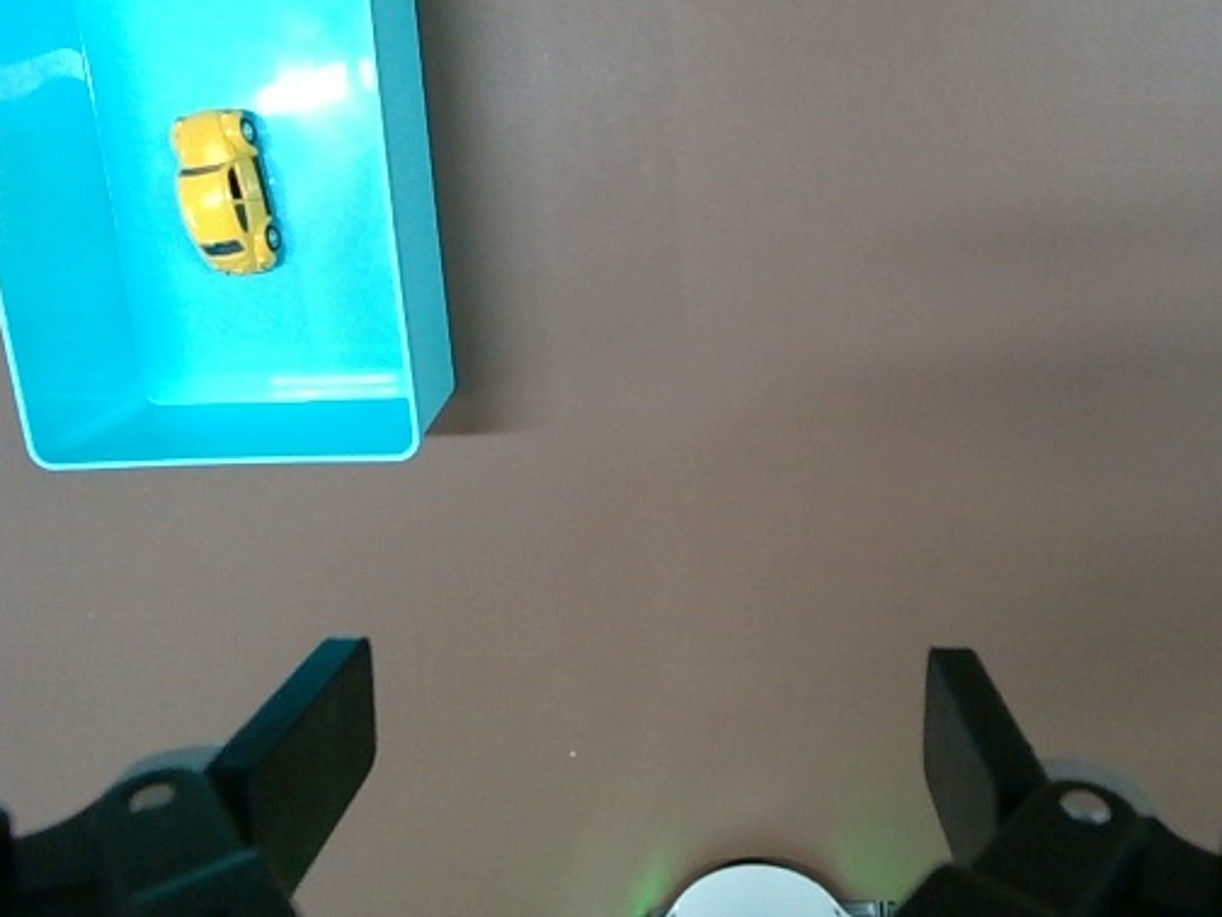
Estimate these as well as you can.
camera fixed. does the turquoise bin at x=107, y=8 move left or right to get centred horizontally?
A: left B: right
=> B
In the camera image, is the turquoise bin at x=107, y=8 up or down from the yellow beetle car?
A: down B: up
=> B
